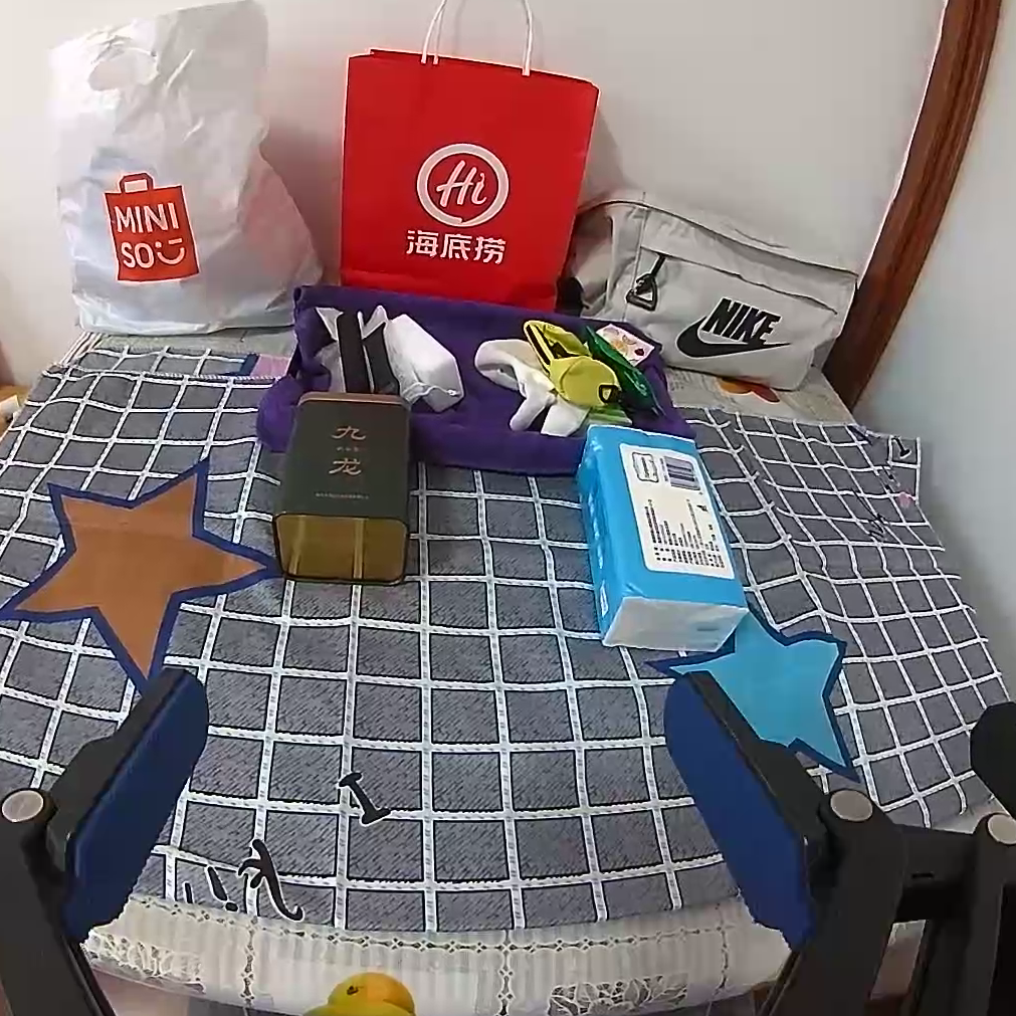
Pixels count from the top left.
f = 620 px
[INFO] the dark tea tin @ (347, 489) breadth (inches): 3.1
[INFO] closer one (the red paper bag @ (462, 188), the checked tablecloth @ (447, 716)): checked tablecloth
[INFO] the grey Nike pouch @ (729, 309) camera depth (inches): 23.0
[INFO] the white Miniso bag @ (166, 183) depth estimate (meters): 0.424
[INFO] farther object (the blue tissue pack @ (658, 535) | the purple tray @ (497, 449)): purple tray
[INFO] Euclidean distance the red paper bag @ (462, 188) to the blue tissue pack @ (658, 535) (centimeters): 37.0
